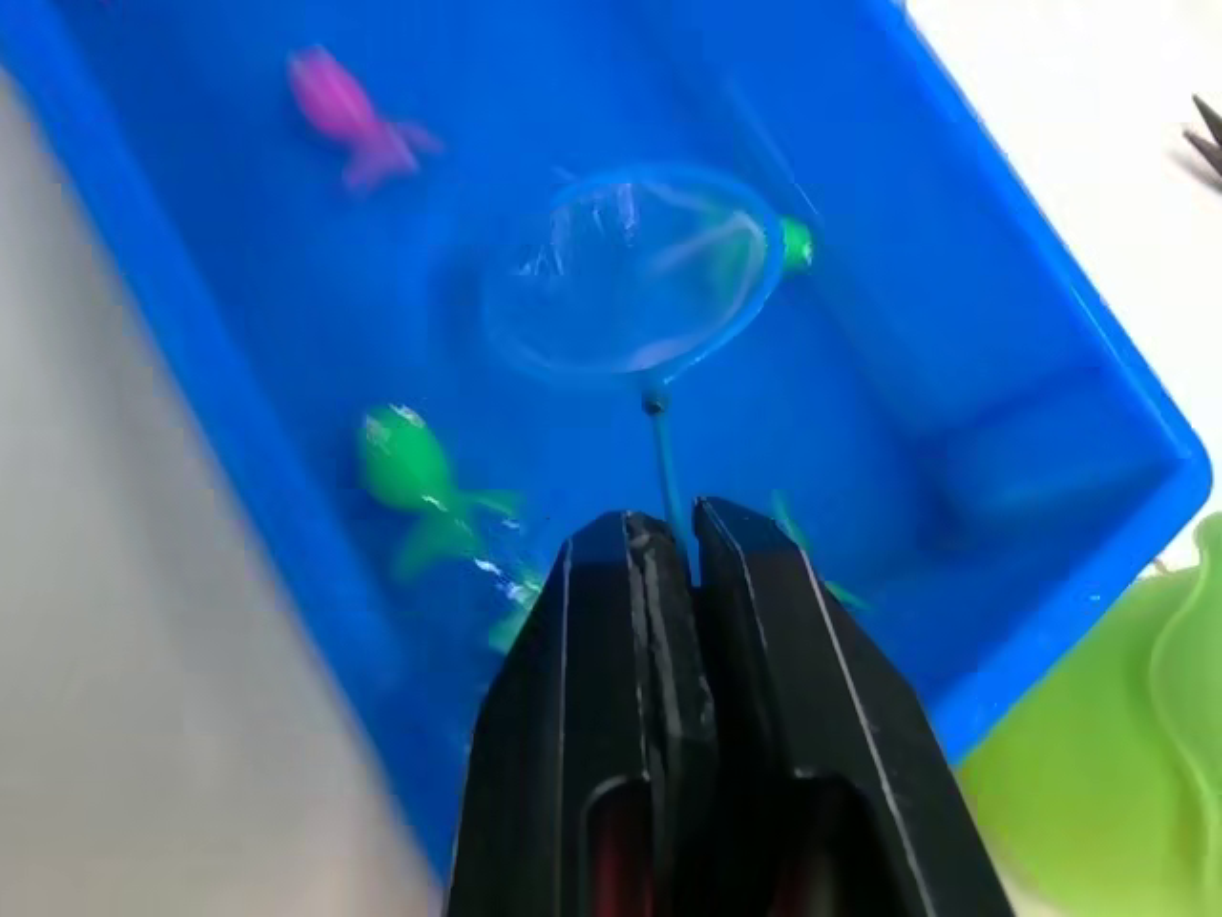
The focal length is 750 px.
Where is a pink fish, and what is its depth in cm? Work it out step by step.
Location: (329, 94)
Edges: (288, 80), (406, 173)
Apparent size = sqrt((406 - 288)^2 + (173 - 80)^2) = 150 px
True size: about 3.5 cm
Depth = focal length * true size / apparent size = 750 * 3.5 / 150 = 17.5 cm
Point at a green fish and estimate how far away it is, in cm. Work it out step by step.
Location: (405, 467)
Edges: (359, 455), (480, 555)
Apparent size = sqrt((480 - 359)^2 + (555 - 455)^2) = 157 px
True size: about 3.2 cm
Depth = focal length * true size / apparent size = 750 * 3.2 / 157 = 15.3 cm
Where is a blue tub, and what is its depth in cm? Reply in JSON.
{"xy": [982, 459], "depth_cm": 22.3}
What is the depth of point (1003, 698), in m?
0.137
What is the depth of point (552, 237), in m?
0.185
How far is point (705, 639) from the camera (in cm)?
7.2
